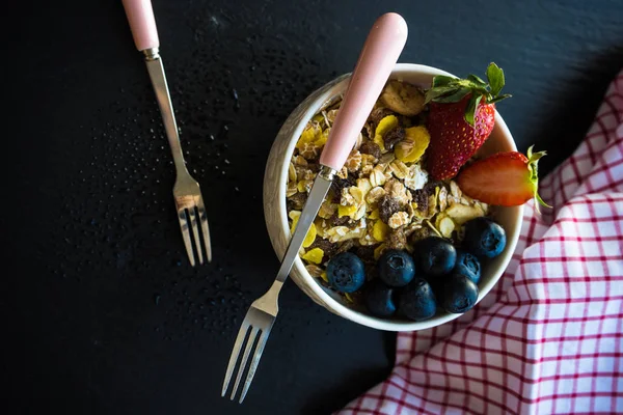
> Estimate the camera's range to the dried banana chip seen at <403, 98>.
about 37.6 centimeters
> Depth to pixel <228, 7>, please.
about 41.1 centimeters
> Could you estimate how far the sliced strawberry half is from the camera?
about 37.0 centimeters
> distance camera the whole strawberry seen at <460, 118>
about 36.0 centimeters
